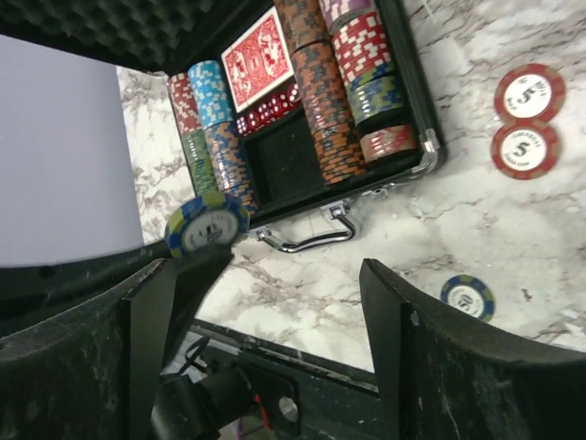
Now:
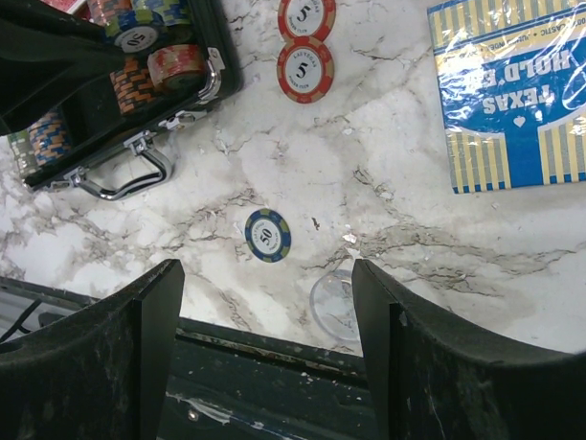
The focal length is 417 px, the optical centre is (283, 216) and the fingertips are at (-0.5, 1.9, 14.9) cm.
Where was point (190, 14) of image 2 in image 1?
[405, 99]
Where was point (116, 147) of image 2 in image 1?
[311, 209]
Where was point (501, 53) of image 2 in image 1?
out of view
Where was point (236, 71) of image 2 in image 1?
[444, 146]
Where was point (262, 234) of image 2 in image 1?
[460, 299]
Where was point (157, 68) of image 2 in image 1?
[373, 147]
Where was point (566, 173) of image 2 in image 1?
out of view
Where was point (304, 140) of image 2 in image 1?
[517, 214]
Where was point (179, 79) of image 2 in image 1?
[394, 156]
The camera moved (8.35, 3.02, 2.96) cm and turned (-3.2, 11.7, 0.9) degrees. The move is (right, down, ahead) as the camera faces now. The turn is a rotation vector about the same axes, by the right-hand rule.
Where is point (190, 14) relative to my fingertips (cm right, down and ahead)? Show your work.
In image 1: (405, 99)
Lens distortion: small
Corrected for the turn = (405, 99) rotated by (3.2, -11.7, -0.9) degrees = (316, 77)
Disparity in x = 316 - 190 = 126 px
Pixels from centre = 316 - 283 = 33 px
Depth = (focal length * move right - pixels from centre * move ahead) / disparity = (417 * 8.35 - 33 * 2.96) / 126 = (3481.95 - 97.68) / 126 = 3384.27 / 126 = 26.9 cm
Right of the camera = (x - centre x) * depth / focal length = (190 - 283) * 26.9 / 417 = -6.0 cm
Down from the camera = (y - centre y) * depth / focal length = (14 - 216) * 26.9 / 417 = -13.0 cm
From the fingertips = (right, down, depth) - fingertips = (-6.0, -13.0, 26.9) - (-0.5, 1.9, 14.9) = (-5.5, -14.9, 12.0) cm
Between the fingers? no
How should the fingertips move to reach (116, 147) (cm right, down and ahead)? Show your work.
In image 1: (311, 209)
Lens distortion: small
Corrected for the turn = (311, 209) rotated by (3.2, -11.7, -0.9) degrees = (225, 186)
Disparity in x = 225 - 116 = 109 px
Pixels from centre = 225 - 283 = -58 px
Depth = (focal length * move right - pixels from centre * move ahead) / disparity = (417 * 8.35 - (-58) * 2.96) / 109 = (3481.95 - (-171.68)) / 109 = 3653.63 / 109 = 33.5 cm
Right of the camera = (x - centre x) * depth / focal length = (116 - 283) * 33.5 / 417 = -13.4 cm
Down from the camera = (y - centre y) * depth / focal length = (147 - 216) * 33.5 / 417 = -5.5 cm
From the fingertips = (right, down, depth) - fingertips = (-13.4, -5.5, 33.5) - (-0.5, 1.9, 14.9) = (-12.9, -7.4, 18.6) cm
Between the fingers? no
